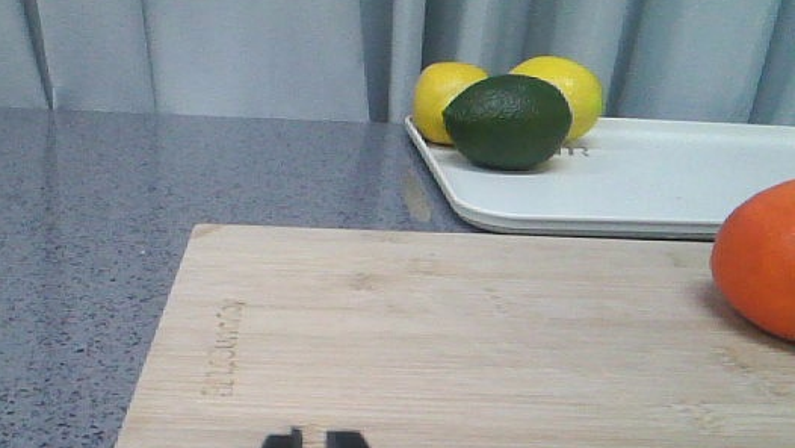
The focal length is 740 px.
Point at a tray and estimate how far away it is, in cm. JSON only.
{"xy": [638, 179], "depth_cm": 52.6}
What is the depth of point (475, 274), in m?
0.333
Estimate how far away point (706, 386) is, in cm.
25.7
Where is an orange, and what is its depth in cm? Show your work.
Position in the image: (753, 252)
Edge pixels: (752, 196), (752, 323)
Span in the image = 323 - 196 = 127 px
Actual span ~ 5.1 cm
Distance from the camera = focal length * actual span / span in the image = 740 * 5.1 / 127 = 29.7 cm
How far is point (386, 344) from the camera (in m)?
0.273
